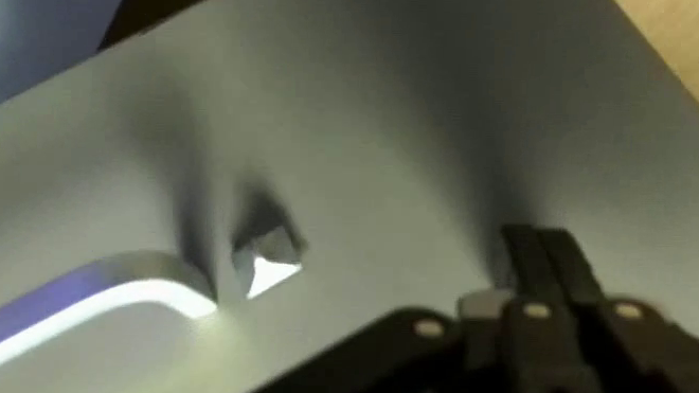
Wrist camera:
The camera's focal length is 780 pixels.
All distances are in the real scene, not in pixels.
[INFO] spatial distance the spot at (437,328) to the spot at (436,343): 0.4 centimeters
[INFO] spatial distance the spot at (371,356) to the spot at (282,385): 1.4 centimeters
[INFO] spatial distance the spot at (534,290) to the spot at (544,233): 2.5 centimeters
[INFO] the spot at (300,387) z-depth: 10.9 centimeters
